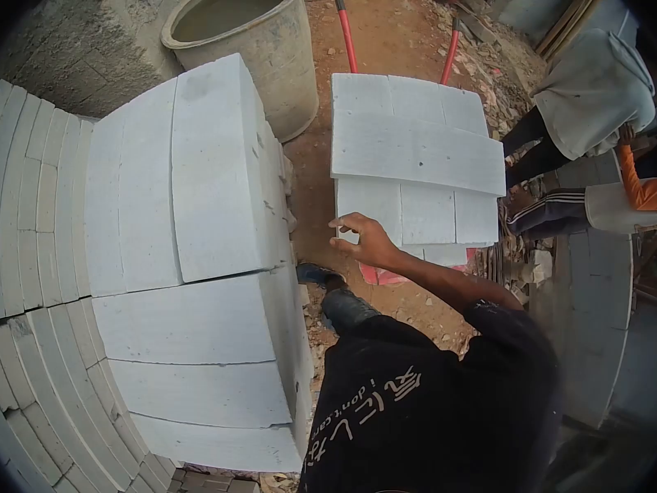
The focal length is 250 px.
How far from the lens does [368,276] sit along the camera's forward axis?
0.931m

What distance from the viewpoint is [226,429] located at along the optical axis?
0.516 metres

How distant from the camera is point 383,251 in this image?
42.8 cm

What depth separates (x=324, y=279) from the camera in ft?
4.279

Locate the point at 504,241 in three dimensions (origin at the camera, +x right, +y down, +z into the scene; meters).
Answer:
(1.188, -0.040, 1.400)

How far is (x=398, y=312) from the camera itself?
4.678 feet

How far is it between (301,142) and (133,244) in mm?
1092

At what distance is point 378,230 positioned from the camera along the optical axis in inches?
17.68

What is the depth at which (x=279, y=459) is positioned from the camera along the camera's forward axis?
1.697 ft

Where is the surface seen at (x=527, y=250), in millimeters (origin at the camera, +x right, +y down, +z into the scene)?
(1477, 21, 1446)

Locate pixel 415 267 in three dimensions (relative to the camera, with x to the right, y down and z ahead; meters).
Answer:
(0.150, 0.035, 0.415)

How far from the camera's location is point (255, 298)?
505mm

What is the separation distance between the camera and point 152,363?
51.1cm

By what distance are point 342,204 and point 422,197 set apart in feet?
0.849

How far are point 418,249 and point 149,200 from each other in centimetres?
91.5

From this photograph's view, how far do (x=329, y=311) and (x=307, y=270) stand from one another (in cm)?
51.7

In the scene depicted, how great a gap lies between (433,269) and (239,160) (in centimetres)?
44.6
